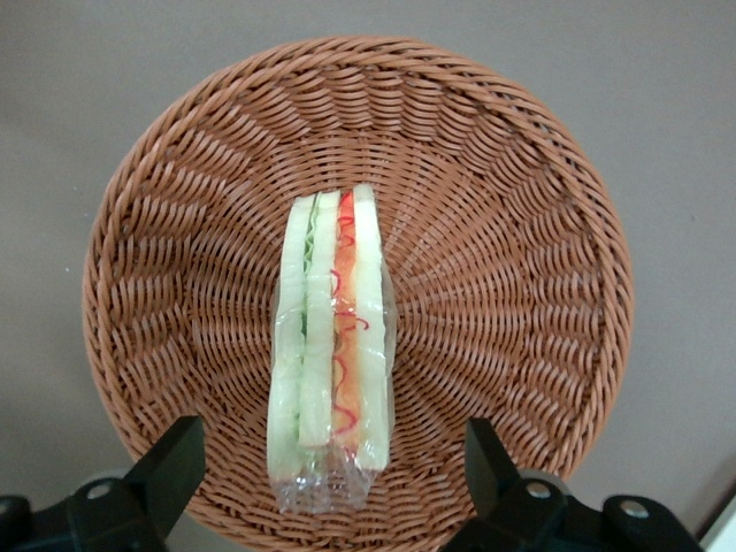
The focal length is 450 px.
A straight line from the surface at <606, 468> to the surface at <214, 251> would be 11.9 inches long.
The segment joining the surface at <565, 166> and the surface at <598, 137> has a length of 3.2 inches.
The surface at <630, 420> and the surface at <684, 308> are 3.3 inches apart.
